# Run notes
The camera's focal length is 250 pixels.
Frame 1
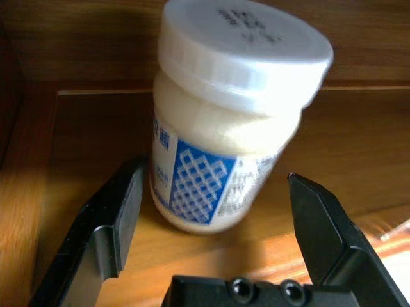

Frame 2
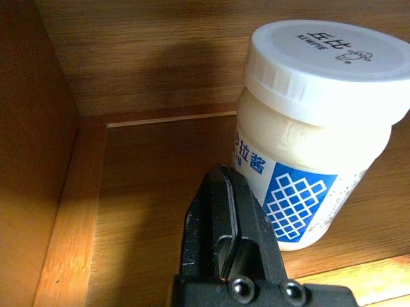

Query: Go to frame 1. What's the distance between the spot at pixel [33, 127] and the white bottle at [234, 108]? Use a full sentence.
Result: Measured point to point, the spot at pixel [33, 127] and the white bottle at [234, 108] are 138 mm apart.
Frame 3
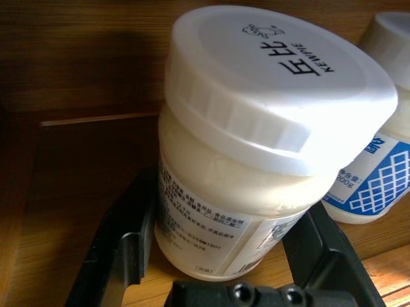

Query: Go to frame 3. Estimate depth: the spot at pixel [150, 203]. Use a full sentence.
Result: The distance between the camera and the spot at pixel [150, 203] comes out to 78 mm.
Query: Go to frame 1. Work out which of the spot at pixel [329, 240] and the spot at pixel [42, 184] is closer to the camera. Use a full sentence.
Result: Looking at the spot at pixel [329, 240] and the spot at pixel [42, 184], what sits nearer the lens is the spot at pixel [329, 240].
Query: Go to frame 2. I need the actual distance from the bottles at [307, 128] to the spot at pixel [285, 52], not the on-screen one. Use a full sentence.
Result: The real-world distance between the bottles at [307, 128] and the spot at pixel [285, 52] is approximately 24 mm.
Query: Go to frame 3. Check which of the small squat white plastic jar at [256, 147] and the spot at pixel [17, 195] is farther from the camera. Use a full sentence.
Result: Looking at the small squat white plastic jar at [256, 147] and the spot at pixel [17, 195], the one further back is the spot at pixel [17, 195].
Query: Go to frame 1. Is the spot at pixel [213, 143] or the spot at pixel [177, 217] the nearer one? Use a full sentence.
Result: Of the spot at pixel [213, 143] and the spot at pixel [177, 217], the one in front from the camera's view is the spot at pixel [213, 143].
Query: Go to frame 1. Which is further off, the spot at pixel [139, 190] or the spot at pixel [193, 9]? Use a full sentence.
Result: As for the spot at pixel [139, 190] and the spot at pixel [193, 9], the farther away is the spot at pixel [139, 190].
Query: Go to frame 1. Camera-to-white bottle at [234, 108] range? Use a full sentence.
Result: The z-distance from the camera to the white bottle at [234, 108] is 72 mm.
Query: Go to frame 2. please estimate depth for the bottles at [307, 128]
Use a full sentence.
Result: Along the camera's viewing axis, the bottles at [307, 128] are 78 mm out.
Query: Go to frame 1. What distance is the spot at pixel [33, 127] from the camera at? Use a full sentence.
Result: The camera sees the spot at pixel [33, 127] at a depth of 151 mm.
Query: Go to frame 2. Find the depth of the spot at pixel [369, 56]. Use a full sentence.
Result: Relative to the camera, the spot at pixel [369, 56] sits at a depth of 77 mm.
